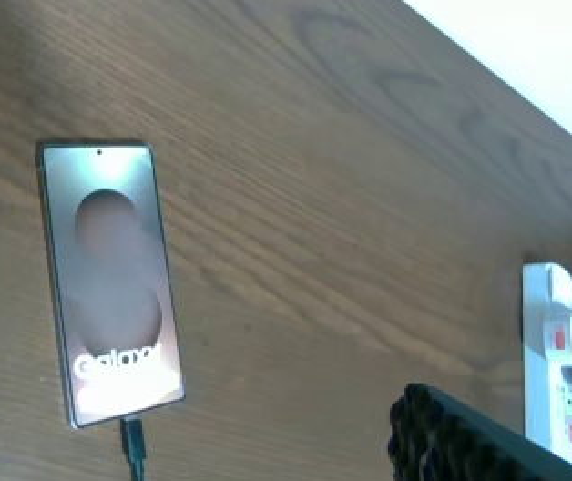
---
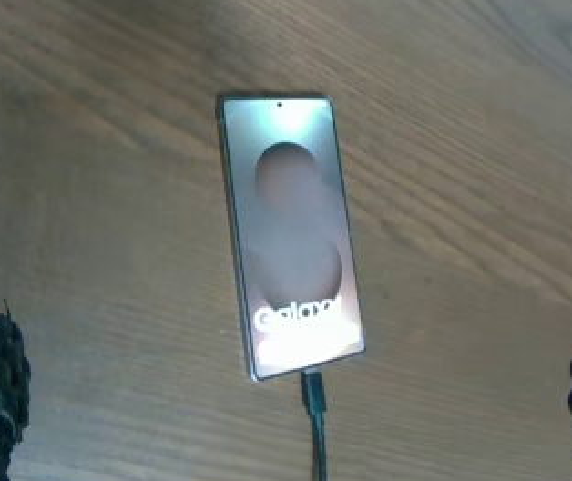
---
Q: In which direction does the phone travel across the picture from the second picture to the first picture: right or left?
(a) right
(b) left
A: b
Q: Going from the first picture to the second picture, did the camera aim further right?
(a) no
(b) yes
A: a
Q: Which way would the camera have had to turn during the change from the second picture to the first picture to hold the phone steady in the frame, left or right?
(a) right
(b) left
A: b
